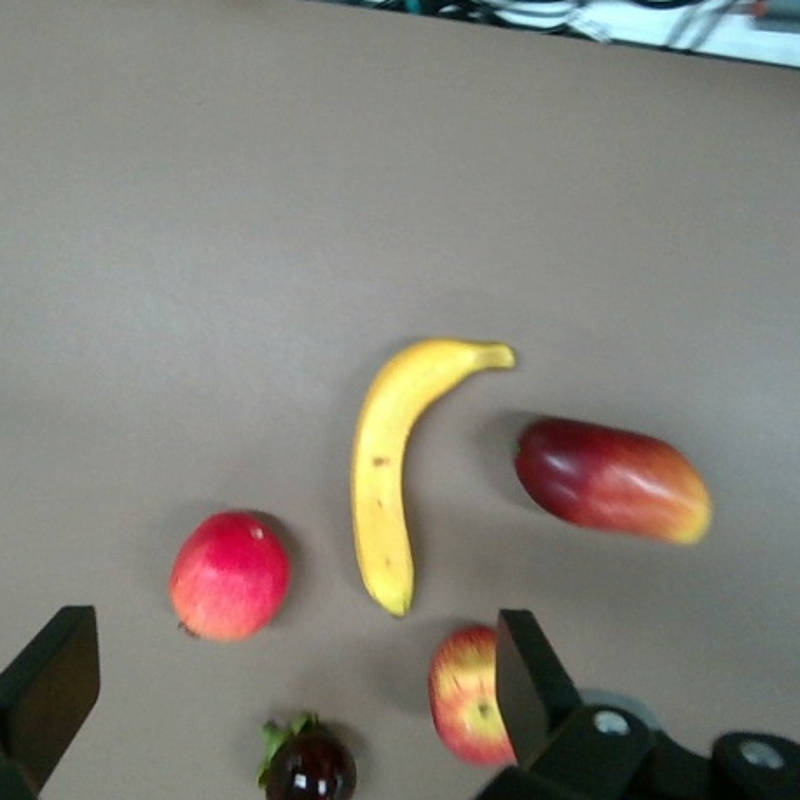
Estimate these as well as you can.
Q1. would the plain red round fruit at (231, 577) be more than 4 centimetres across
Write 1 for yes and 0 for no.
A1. 1

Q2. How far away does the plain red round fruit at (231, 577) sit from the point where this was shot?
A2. 42 centimetres

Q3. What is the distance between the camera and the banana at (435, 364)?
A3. 43 centimetres

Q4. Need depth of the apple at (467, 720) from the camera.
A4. 40 centimetres

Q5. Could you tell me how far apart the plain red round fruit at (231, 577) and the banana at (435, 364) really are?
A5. 18 centimetres

